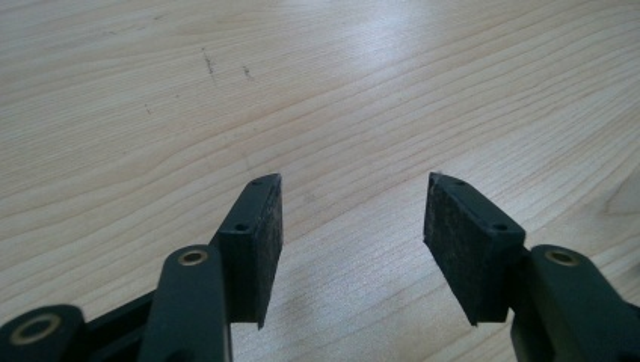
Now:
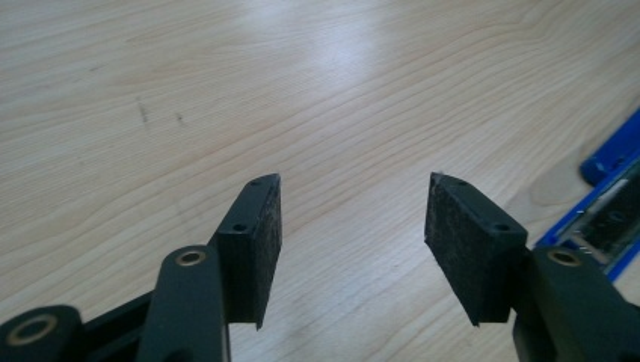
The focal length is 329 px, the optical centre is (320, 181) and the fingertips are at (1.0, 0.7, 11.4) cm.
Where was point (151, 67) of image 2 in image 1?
[216, 17]
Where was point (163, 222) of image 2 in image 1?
[233, 176]
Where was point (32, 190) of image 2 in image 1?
[102, 135]
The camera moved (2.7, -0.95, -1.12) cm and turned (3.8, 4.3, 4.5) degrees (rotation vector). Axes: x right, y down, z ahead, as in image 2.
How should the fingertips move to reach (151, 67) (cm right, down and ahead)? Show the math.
Same point in image 1: (216, 17)
Lens distortion: small
Without the rotation = (216, 17) rotated by (-3.8, -4.3, -4.5) degrees = (180, 49)
Shift in x = 180 - 151 = 29 px
Pixels from centre = 180 - 320 = -140 px
Depth = (focal length * move right - pixels from centre * move ahead) / shift = (329 * 2.7 - (-140) * (-1.12)) / 29 = (888.3 - 156.8) / 29 = 731.5 / 29 = 25.2 cm
Right of the camera = (x - centre x) * depth / focal length = (151 - 320) * 25.2 / 329 = -12.9 cm
Down from the camera = (y - centre y) * depth / focal length = (67 - 181) * 25.2 / 329 = -8.7 cm
From the fingertips = (right, down, depth) - fingertips = (-12.9, -8.7, 25.2) - (1.0, 0.7, 11.4) = (-13.9, -9.4, 13.8) cm
Between the fingers? no
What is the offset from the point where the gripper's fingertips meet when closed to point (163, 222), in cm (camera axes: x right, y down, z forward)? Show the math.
Same point in image 1: (233, 176)
Lens distortion: small
Without the rotation = (233, 176) rotated by (-3.8, -4.3, -4.5) degrees = (207, 206)
Shift in x = 207 - 163 = 44 px
Pixels from centre = 207 - 320 = -113 px
Depth = (focal length * move right - pixels from centre * move ahead) / shift = (329 * 2.7 - (-113) * (-1.12)) / 44 = (888.3 - 126.56) / 44 = 761.74 / 44 = 17.3 cm
Right of the camera = (x - centre x) * depth / focal length = (163 - 320) * 17.3 / 329 = -8.3 cm
Down from the camera = (y - centre y) * depth / focal length = (222 - 181) * 17.3 / 329 = 2.2 cm
From the fingertips = (right, down, depth) - fingertips = (-8.3, 2.2, 17.3) - (1.0, 0.7, 11.4) = (-9.3, 1.5, 5.9) cm
Between the fingers? no
